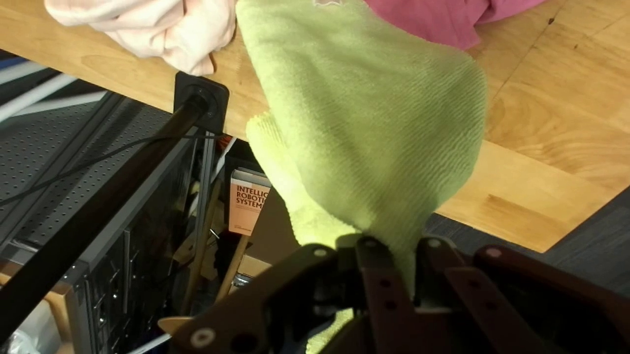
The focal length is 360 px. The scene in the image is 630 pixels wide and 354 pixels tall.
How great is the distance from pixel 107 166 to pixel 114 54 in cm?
74.4

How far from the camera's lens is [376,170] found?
0.467ft

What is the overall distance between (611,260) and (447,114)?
2.050m

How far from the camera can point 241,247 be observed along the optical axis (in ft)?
4.427

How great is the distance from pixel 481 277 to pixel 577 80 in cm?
42.8

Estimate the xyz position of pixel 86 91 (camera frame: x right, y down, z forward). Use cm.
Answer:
(-74.2, -28.3, 116.4)

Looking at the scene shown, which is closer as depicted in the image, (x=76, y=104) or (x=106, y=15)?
(x=106, y=15)

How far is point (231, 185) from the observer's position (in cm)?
111.0

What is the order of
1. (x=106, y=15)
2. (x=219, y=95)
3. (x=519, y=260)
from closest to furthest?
(x=519, y=260) → (x=106, y=15) → (x=219, y=95)

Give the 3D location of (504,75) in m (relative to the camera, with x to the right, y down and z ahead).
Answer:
(0.221, -0.123, 0.425)

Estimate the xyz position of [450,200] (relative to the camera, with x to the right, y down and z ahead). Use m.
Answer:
(0.206, 0.033, 0.556)

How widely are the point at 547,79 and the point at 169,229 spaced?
5.409 ft

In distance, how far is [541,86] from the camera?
42.6cm

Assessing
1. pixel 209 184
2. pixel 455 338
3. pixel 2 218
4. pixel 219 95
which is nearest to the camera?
pixel 455 338

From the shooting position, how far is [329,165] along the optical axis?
0.480ft

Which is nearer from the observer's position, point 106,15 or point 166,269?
point 106,15

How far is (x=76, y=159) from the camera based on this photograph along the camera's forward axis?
1.036 m

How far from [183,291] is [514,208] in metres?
1.963

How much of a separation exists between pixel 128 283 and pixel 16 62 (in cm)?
79.5

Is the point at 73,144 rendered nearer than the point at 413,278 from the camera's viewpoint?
No

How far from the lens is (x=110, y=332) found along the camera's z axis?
132.9 cm

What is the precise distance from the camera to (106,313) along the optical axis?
3.902 feet

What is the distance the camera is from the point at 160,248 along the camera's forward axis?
1651mm
